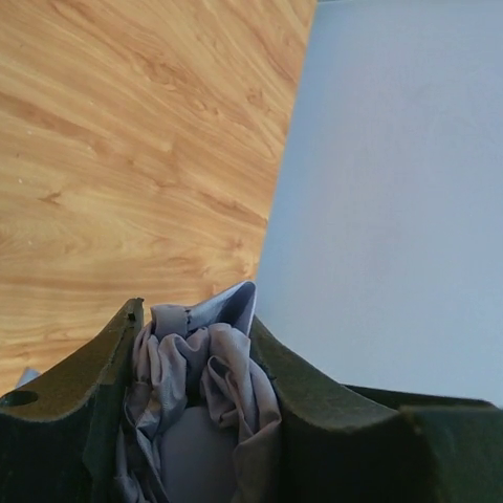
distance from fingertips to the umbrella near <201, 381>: 5 centimeters
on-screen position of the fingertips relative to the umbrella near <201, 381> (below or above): above
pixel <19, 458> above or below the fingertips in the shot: below
